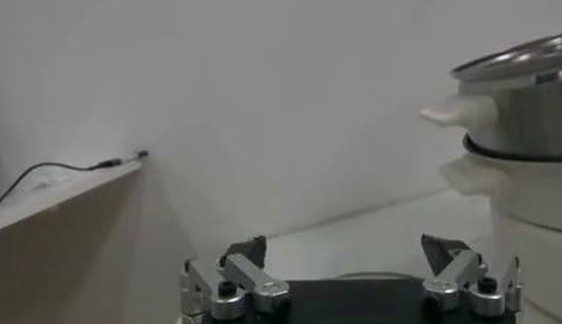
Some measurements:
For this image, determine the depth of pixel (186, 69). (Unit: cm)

70.0 cm

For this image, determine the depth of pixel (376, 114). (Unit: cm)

67.0 cm

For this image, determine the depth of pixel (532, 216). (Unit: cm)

28.9 cm

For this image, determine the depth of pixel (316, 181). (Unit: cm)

70.9 cm

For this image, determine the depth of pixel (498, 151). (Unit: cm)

30.2 cm

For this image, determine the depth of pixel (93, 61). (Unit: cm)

72.2 cm

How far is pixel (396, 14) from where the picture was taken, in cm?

63.1 cm

